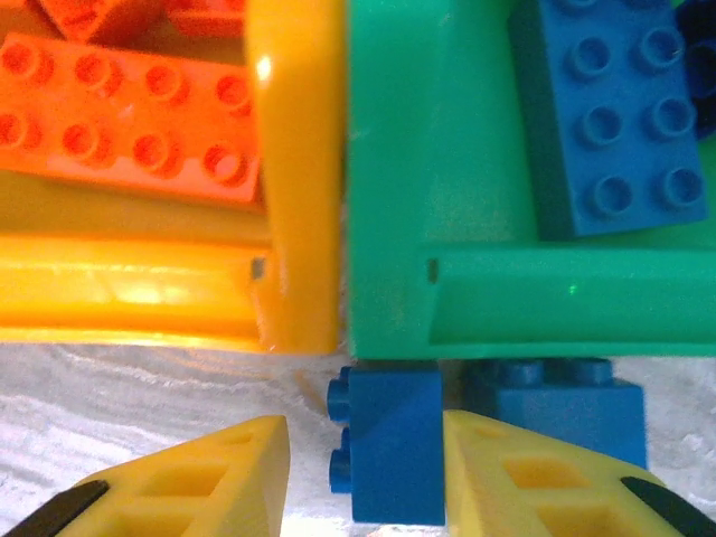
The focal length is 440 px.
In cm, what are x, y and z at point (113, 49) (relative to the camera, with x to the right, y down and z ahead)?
(-6.4, -5.7, 11.2)

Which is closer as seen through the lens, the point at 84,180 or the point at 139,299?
the point at 139,299

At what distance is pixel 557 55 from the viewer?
0.332ft

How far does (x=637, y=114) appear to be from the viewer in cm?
10.1

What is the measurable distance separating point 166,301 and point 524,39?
4.18 inches

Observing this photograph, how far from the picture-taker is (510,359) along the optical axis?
3.76 inches

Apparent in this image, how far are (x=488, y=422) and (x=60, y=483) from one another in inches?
4.67

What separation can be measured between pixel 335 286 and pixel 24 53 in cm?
9.5

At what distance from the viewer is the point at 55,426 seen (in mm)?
121

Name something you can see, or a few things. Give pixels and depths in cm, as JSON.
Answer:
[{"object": "small blue plastic brick", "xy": [391, 449], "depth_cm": 8.8}, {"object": "green plastic bin", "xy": [449, 168], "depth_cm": 11.9}]

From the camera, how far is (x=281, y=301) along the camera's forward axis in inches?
2.97

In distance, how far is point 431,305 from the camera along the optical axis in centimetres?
7.5

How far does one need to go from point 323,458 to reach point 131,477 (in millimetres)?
64

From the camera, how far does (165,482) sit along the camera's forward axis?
6.9cm

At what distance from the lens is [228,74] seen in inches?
3.95

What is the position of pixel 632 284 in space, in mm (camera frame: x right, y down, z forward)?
(50, 3, 79)

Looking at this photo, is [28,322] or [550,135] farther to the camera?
[550,135]
